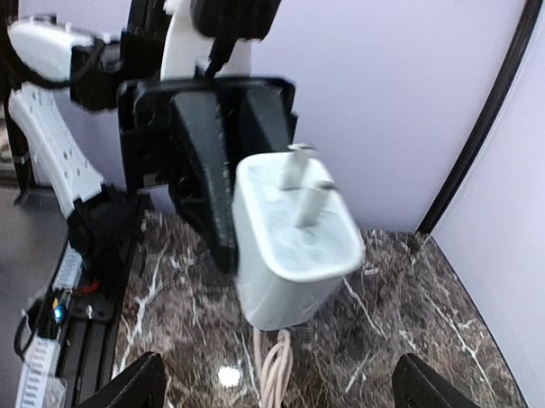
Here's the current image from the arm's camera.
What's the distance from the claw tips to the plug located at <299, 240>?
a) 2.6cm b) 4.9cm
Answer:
b
